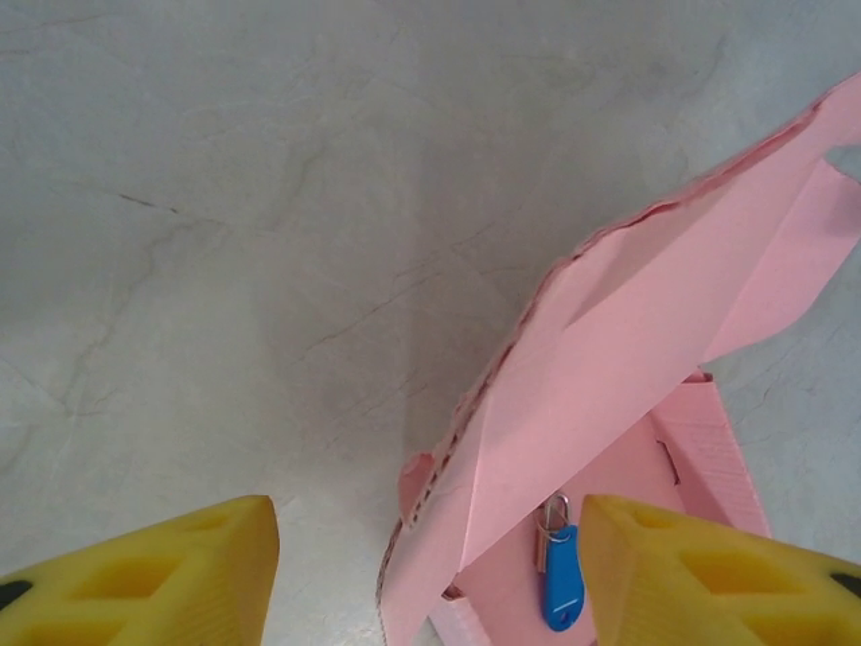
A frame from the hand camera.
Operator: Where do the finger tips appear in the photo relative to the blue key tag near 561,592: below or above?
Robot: above
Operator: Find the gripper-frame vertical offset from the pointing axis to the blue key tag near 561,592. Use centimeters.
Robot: 12.9 down
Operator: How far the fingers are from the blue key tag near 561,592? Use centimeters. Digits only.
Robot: 16.5
